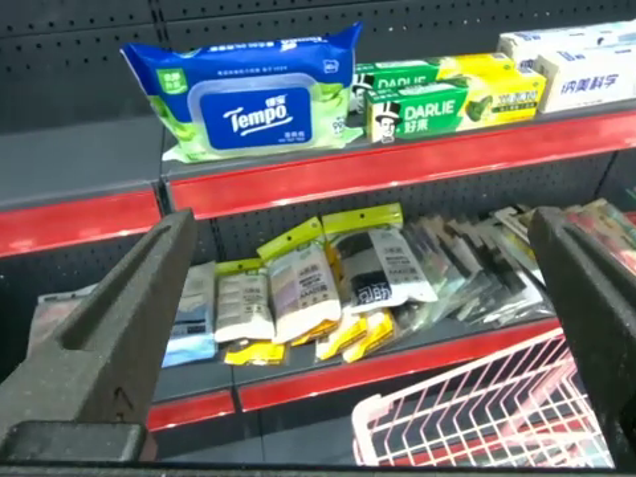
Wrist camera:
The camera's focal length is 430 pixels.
Which has the larger distance to the camera, the point at <327, 82> or the point at <403, 175>?
[A] the point at <403, 175>
[B] the point at <327, 82>
A

The point at <233, 400> from the point at <403, 175>, distance?
[A] 51.9 cm
[B] 13.2 cm
[C] 26.2 cm
A

If I'm looking through this camera, how far away is the point at <252, 239>?
[A] 86.4 cm
[B] 42.8 cm
[C] 174.4 cm
[D] 21.2 cm
A

The point at <400, 49> — depth?
[A] 33.1 cm
[B] 16.8 cm
[C] 128.3 cm
[D] 65.1 cm
D

What depth does the camera see the point at <370, 228> at?
[A] 85.3 cm
[B] 46.0 cm
A

Let me know the depth of the point at <391, 65>.
[A] 45.5 cm
[B] 72.4 cm
A

What's the depth of the point at <233, 400> in this frame?
[A] 151.2 cm
[B] 212.9 cm
[C] 76.2 cm
[D] 107.4 cm
C

